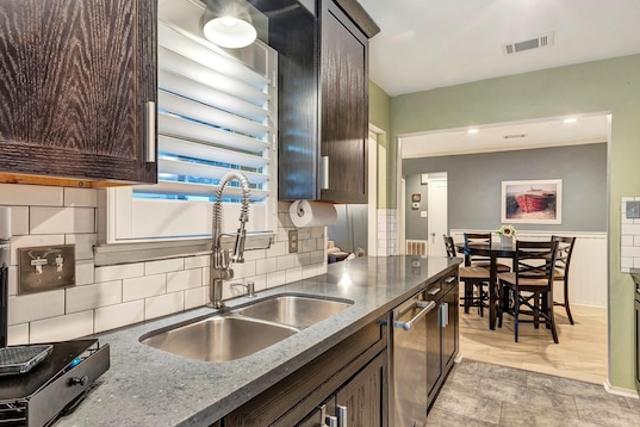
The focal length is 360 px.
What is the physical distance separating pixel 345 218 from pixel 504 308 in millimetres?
2203

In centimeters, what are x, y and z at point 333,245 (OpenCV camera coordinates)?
(18, 40, 449)

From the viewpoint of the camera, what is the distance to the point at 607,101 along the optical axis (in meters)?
2.59

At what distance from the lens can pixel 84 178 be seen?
817 millimetres

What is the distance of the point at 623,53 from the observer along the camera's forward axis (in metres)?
2.50

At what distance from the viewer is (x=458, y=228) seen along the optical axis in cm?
598

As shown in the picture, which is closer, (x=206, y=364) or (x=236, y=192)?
(x=206, y=364)

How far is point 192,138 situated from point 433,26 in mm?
1759

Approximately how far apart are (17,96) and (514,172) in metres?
6.07

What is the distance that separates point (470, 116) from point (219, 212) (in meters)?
2.62

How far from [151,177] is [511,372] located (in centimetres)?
305

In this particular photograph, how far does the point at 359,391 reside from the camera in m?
1.27

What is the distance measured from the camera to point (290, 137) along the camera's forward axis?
1.85 meters

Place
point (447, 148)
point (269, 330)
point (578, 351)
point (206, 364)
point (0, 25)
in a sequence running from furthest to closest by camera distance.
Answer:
point (447, 148) → point (578, 351) → point (269, 330) → point (206, 364) → point (0, 25)

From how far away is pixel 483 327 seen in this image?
396 cm

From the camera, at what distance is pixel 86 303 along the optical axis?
1106 millimetres

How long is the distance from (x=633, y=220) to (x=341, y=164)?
2.23 m

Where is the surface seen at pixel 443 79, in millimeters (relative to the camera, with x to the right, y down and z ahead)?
(1114, -1197, 3125)

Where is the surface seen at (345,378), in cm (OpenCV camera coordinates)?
(9, 55, 118)

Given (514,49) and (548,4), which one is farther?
(514,49)

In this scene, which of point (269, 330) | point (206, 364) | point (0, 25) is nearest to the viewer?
point (0, 25)

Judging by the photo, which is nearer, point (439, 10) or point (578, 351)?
point (439, 10)

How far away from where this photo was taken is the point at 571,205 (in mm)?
5067
